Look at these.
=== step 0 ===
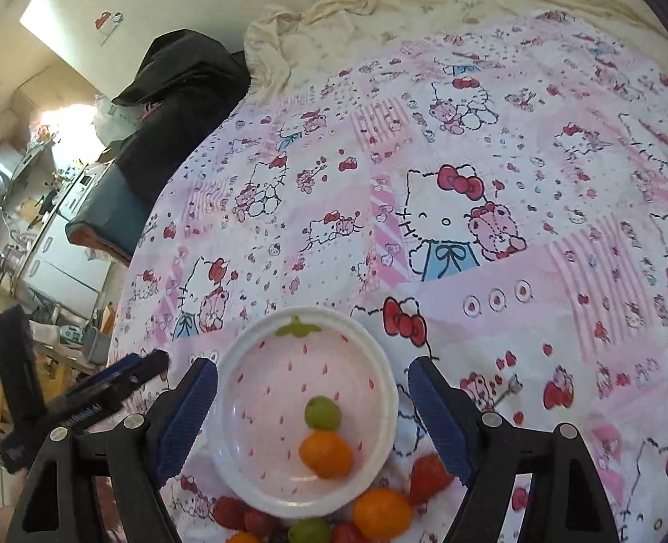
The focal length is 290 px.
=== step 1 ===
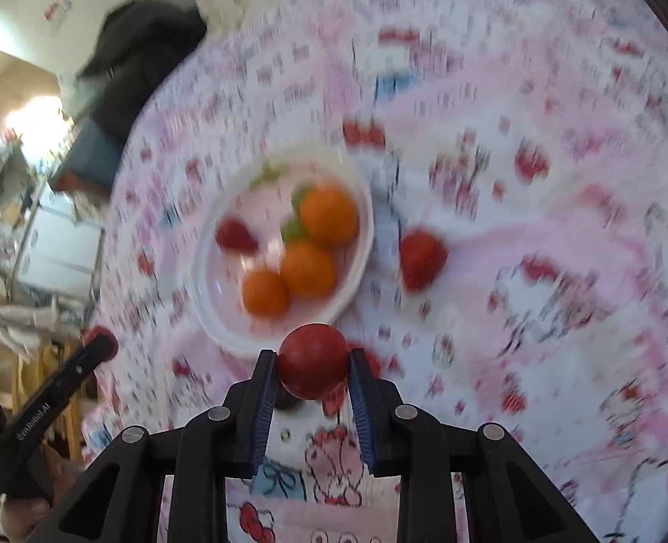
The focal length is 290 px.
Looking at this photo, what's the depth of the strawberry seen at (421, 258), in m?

I'd say 0.169 m.

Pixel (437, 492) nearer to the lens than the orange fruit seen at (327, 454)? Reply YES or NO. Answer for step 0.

YES

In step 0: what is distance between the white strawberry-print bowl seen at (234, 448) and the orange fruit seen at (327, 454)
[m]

Approximately 0.118 m.

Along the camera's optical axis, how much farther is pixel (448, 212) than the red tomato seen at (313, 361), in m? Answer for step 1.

Roughly 0.085 m.

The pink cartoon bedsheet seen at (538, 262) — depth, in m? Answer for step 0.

Maybe 0.194 m.

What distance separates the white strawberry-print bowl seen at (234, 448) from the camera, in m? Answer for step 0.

0.244 m, roughly.

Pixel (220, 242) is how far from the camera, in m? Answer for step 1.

0.273 m, roughly.

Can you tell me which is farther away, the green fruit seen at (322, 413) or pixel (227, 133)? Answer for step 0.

Pixel (227, 133).

